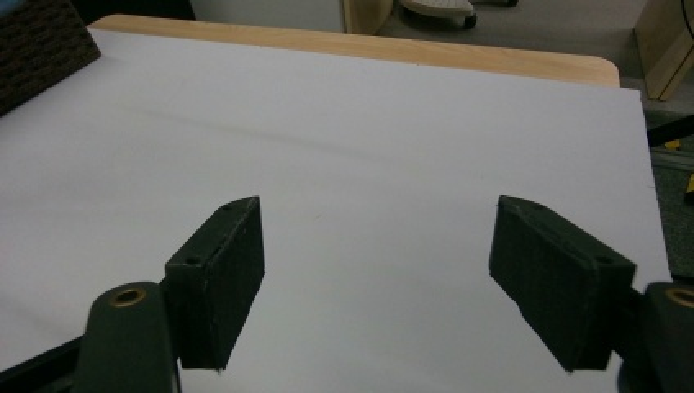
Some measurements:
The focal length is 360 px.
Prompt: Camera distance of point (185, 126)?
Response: 344 millimetres

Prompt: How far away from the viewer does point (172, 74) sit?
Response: 419 millimetres

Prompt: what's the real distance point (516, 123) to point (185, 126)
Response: 302 millimetres

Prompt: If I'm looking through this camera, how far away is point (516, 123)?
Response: 298 millimetres

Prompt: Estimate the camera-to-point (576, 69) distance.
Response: 376 millimetres

